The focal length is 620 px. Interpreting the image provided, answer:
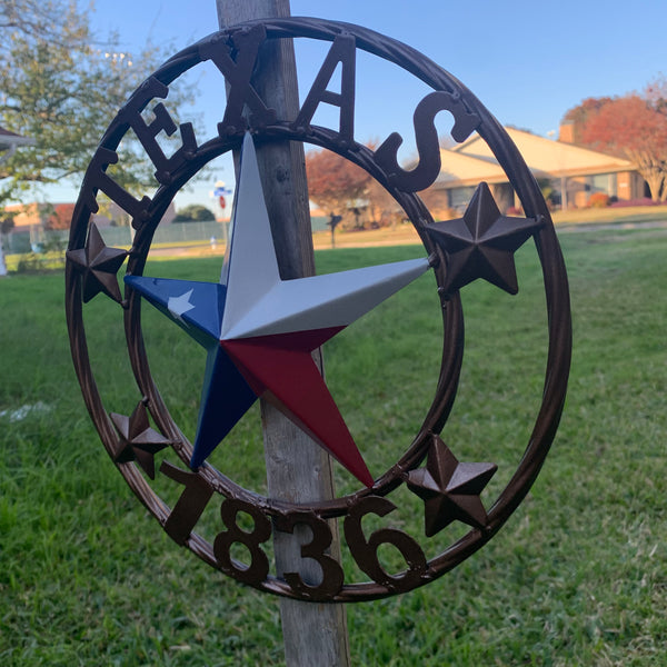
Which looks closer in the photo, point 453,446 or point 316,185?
point 453,446

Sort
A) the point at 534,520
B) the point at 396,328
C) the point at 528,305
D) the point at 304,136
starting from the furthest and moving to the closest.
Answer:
the point at 528,305 > the point at 396,328 > the point at 534,520 > the point at 304,136

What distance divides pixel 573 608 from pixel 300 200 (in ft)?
5.29

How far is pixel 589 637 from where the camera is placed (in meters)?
1.85

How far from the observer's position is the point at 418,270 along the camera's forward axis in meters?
0.96

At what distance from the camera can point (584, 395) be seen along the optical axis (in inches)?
146

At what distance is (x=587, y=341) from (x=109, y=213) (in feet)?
14.4

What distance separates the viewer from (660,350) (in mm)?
4441

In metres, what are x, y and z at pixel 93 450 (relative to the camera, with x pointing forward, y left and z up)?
(2.79, 1.08, -0.53)

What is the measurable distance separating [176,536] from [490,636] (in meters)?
1.17

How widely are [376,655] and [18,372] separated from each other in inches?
112

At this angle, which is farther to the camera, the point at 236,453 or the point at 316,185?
the point at 316,185

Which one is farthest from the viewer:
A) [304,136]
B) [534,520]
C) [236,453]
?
[236,453]

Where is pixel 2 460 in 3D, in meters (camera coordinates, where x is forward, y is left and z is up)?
(2.58, 1.37, -0.53)

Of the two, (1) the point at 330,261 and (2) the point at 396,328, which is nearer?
(2) the point at 396,328

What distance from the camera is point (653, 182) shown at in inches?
340

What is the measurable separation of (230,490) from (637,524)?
71.5 inches

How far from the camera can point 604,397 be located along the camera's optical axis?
364 cm

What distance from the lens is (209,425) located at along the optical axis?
1.13 metres

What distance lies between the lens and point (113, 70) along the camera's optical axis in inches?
277

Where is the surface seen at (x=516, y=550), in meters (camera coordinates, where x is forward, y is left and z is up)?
(2.31, -0.68, -0.81)

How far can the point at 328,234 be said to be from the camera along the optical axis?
7789mm

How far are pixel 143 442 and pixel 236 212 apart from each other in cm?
52
